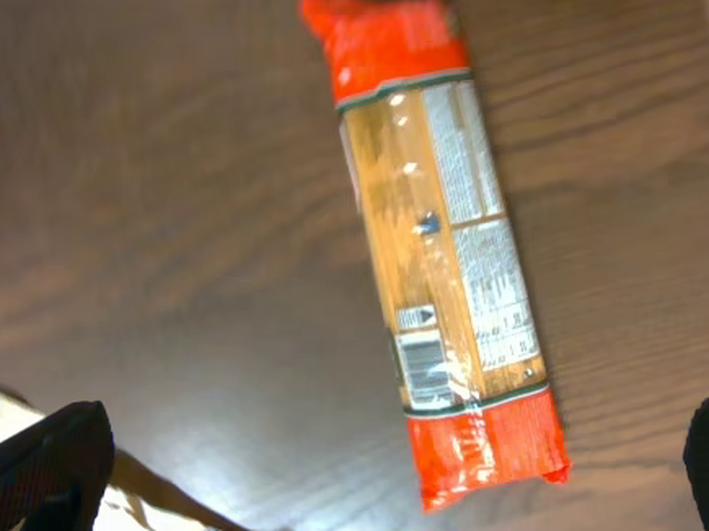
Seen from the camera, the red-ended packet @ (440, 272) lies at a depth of 28.9 cm.
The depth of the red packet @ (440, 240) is 28.7 cm.
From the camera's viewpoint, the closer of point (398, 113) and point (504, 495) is point (398, 113).
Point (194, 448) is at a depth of 33.4 cm.
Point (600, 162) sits 31.8 cm from the camera.
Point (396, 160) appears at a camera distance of 28.7 cm.
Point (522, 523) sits 32.8 cm from the camera.
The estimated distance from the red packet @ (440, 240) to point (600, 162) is 12.2 cm.
